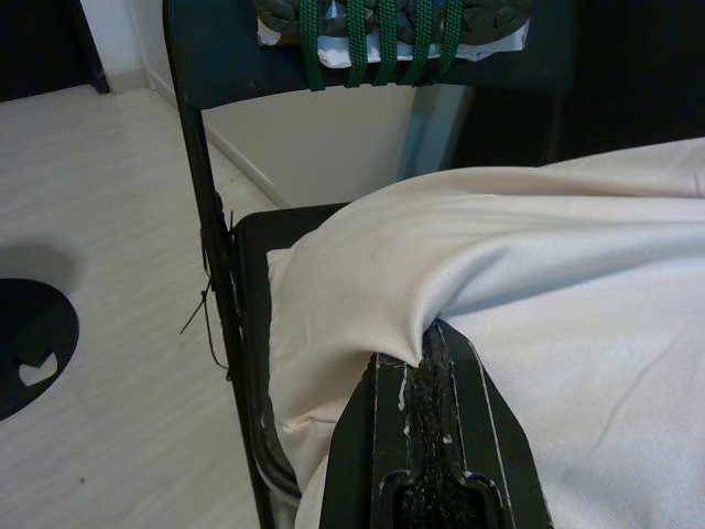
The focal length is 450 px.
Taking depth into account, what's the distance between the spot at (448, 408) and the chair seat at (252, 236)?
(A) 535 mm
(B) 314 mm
(A)
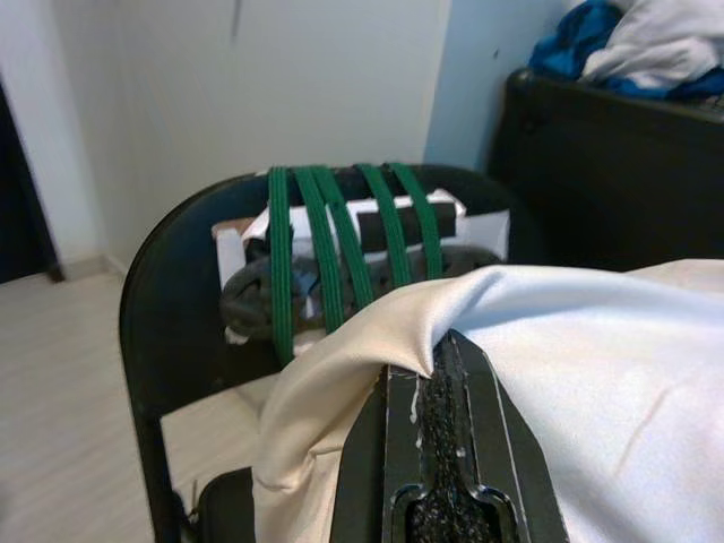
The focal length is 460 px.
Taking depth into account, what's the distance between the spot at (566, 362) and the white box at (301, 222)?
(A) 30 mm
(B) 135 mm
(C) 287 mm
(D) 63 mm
(C)
